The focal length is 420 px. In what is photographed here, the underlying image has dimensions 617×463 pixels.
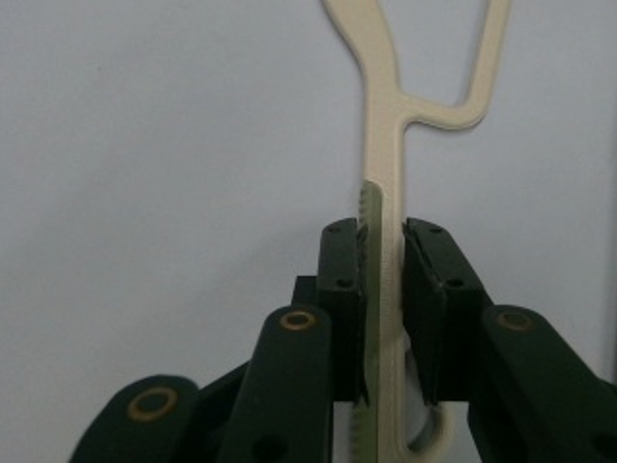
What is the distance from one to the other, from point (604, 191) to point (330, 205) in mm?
77

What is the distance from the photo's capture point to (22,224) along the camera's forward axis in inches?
4.65

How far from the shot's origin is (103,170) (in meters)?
0.121

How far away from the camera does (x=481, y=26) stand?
0.413ft

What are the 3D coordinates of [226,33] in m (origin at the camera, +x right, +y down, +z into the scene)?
(-0.025, -0.061, 0.130)

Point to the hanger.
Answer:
(384, 145)

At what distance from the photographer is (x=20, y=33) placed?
5.26 inches

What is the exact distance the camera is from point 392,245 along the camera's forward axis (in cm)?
9.3

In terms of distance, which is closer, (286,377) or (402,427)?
(286,377)

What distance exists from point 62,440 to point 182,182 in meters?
0.070

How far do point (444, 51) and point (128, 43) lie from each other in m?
0.096

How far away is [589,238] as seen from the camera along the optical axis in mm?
108

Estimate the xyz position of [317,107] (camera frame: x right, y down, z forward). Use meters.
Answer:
(0.003, -0.036, 0.122)

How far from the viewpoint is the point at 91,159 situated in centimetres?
12.2

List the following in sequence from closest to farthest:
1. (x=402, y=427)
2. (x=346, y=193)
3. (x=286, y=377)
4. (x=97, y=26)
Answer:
(x=286, y=377) < (x=402, y=427) < (x=346, y=193) < (x=97, y=26)

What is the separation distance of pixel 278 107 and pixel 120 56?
0.167 ft

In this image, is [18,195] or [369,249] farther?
[18,195]

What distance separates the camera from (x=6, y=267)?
0.115m
